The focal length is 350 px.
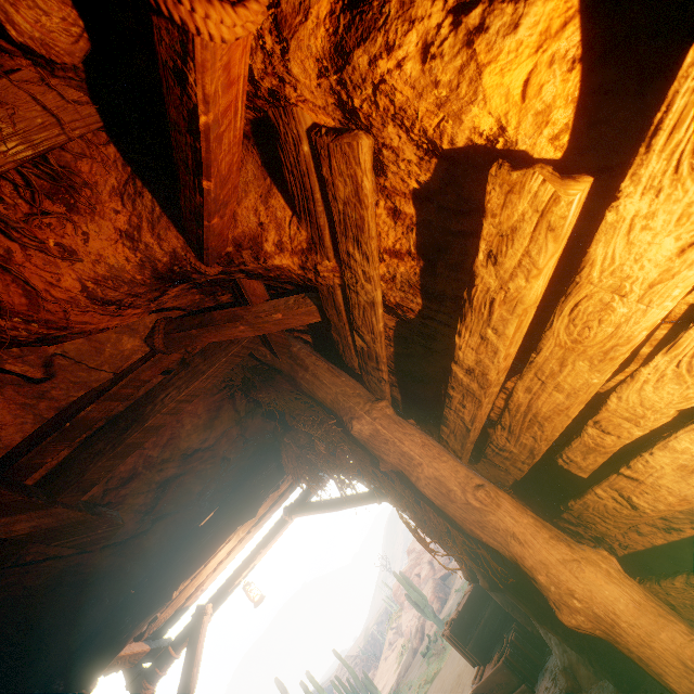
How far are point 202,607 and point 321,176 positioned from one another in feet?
23.5

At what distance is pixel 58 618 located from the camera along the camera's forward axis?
337 centimetres

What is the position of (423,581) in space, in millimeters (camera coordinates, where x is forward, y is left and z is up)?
(29656, -6534, -20064)

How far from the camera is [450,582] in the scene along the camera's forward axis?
26.7 metres

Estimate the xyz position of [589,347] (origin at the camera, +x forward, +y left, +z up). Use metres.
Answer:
(1.13, -0.79, 0.00)

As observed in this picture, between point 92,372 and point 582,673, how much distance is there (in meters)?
5.44

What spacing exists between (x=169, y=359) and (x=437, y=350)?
206 cm

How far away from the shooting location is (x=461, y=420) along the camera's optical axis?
2080mm

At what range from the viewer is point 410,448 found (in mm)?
2488

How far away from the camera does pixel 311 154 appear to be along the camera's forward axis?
1.42 meters

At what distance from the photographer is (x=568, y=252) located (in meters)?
1.24

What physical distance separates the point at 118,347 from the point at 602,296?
281 cm

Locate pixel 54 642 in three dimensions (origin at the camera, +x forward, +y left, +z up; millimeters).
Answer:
(3441, 2898, -2931)

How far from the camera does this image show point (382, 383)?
2.57 m

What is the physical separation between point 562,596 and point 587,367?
1601 mm

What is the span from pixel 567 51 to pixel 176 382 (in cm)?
301

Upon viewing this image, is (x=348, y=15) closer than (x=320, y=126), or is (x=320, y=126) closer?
(x=348, y=15)

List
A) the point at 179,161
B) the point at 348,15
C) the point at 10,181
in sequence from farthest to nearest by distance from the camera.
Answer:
the point at 10,181, the point at 179,161, the point at 348,15

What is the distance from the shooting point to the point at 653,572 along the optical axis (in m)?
2.57

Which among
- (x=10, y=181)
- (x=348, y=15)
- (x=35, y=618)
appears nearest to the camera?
(x=348, y=15)

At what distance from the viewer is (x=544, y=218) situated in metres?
0.93

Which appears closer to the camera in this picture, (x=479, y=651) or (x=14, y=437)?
(x=14, y=437)

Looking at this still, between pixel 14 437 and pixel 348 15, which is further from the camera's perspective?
pixel 14 437
